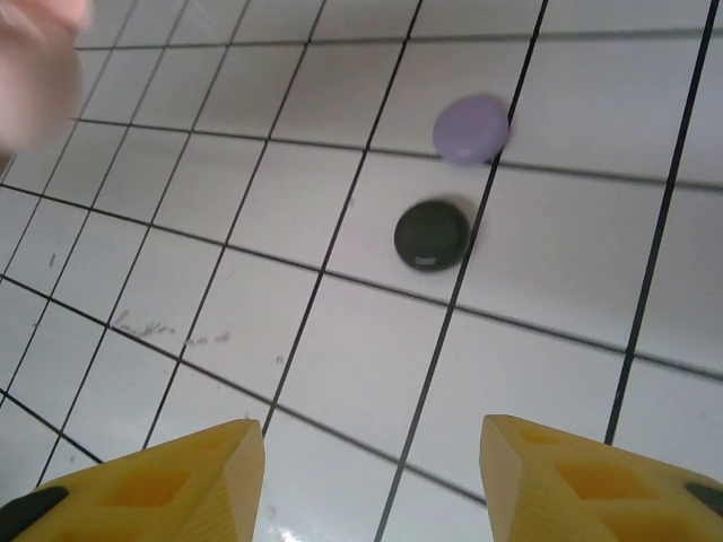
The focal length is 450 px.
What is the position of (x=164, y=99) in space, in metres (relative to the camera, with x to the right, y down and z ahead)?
(-0.209, -0.186, 0.470)

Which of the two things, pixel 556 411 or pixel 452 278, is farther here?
pixel 452 278

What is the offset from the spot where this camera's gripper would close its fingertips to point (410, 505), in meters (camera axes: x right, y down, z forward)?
(0.027, 0.098, 0.163)

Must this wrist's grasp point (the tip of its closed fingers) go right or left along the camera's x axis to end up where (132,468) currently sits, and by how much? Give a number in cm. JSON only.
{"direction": "left", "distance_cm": 3.8}

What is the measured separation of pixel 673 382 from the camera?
0.223 meters

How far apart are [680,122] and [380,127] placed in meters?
0.194

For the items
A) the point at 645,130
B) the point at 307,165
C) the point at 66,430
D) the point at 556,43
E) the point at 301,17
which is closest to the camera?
the point at 645,130

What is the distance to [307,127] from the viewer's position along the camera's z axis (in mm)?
374

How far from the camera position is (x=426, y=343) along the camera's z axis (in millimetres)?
280

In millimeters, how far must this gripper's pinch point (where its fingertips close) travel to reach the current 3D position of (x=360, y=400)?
199

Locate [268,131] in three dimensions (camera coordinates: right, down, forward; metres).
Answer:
(-0.082, -0.127, 0.392)

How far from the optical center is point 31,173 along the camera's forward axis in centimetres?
53.8

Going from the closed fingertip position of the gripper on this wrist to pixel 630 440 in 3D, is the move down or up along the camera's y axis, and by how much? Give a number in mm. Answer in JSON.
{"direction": "down", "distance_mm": 49}

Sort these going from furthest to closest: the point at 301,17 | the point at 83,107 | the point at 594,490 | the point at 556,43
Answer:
the point at 83,107, the point at 301,17, the point at 556,43, the point at 594,490

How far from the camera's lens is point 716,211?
237 millimetres

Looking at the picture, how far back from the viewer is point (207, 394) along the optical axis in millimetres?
337

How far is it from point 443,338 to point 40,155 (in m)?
0.550

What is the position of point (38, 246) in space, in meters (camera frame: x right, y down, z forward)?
(-0.355, -0.032, 0.486)

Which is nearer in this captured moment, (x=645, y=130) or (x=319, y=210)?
(x=645, y=130)

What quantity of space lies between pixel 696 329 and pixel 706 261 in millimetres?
37

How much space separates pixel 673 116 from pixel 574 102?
0.185 ft

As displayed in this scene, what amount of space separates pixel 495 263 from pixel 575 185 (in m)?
0.067

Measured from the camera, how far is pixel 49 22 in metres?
0.095

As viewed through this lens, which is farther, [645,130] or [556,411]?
[645,130]

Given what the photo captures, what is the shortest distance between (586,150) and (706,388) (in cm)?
14.8

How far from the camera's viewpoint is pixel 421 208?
0.290 m

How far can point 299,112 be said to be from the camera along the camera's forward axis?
38.3cm
